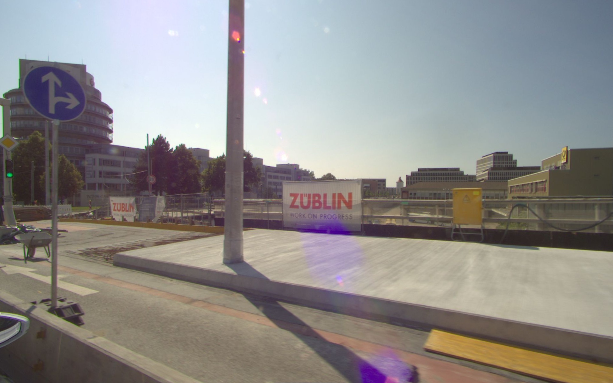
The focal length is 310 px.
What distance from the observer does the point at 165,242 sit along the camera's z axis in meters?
9.80

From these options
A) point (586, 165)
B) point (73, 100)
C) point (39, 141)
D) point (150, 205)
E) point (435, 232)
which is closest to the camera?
point (73, 100)

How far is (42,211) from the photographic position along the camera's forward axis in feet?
84.1

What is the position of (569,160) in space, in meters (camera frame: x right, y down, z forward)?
(59.84, -8.18, 71.55)

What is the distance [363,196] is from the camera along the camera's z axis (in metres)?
10.7

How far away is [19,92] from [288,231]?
8614 mm

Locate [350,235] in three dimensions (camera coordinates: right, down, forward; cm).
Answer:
(139, 117, 1007)

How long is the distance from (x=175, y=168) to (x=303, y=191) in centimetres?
7472

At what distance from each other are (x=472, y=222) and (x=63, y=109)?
906 centimetres

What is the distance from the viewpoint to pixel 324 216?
1142 cm

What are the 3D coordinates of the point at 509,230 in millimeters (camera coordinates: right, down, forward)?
(5473, 852, 8462)

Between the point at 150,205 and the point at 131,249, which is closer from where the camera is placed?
the point at 131,249

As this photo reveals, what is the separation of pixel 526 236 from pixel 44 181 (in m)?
62.0

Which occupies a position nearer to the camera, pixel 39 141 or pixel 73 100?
pixel 73 100

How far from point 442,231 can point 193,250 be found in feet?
23.1

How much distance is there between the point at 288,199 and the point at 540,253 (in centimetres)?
808

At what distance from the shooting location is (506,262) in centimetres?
612

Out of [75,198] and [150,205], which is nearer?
[150,205]

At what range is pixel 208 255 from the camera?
24.1 feet

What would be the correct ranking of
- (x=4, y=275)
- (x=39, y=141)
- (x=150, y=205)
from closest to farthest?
(x=4, y=275), (x=150, y=205), (x=39, y=141)

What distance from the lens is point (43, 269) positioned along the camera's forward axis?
22.1ft

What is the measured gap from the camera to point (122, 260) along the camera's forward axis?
7620mm

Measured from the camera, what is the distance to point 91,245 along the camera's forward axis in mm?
10530
